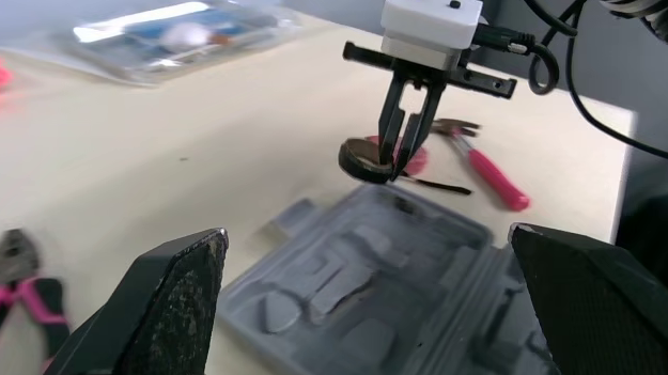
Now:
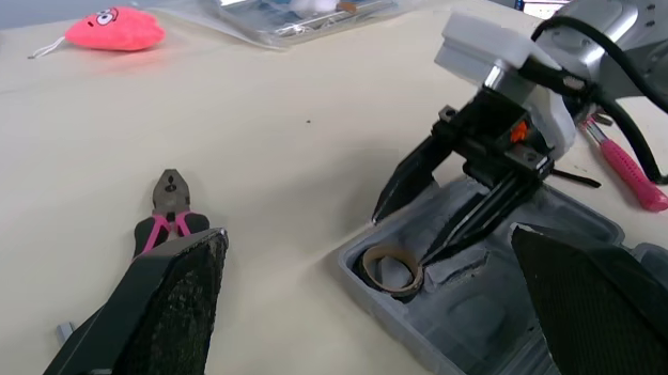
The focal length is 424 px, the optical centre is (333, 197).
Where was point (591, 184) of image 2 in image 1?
[463, 192]
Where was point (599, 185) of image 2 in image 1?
[470, 192]
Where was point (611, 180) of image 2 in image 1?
[480, 186]
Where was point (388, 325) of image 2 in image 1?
[277, 368]
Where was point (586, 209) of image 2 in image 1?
[460, 217]
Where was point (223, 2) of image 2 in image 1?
[82, 39]
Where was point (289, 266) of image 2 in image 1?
hidden
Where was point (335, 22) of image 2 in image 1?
[208, 56]
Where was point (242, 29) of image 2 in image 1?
[105, 66]
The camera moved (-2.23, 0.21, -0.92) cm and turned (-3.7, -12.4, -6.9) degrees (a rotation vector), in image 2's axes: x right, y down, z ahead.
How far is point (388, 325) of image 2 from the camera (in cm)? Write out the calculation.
Same point in image 1: (277, 368)
Lens distortion: small
Without the rotation = (277, 368) rotated by (3.7, 12.4, 6.9) degrees = (351, 333)
Disparity in x = 351 − 388 = -37 px
Pixels from centre = 351 − 333 = 18 px
Depth = (focal length × move right − pixels from centre × move ahead) ÷ disparity = (424 × (-2.23) − 18 × (-0.92)) ÷ (-37) = (-945.52 − (-16.56)) ÷ (-37) = -928.96 ÷ (-37) = 25.1 cm
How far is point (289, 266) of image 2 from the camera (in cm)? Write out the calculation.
Same point in image 1: hidden, so can't triangulate
Estimated depth ≈ 27.8 cm
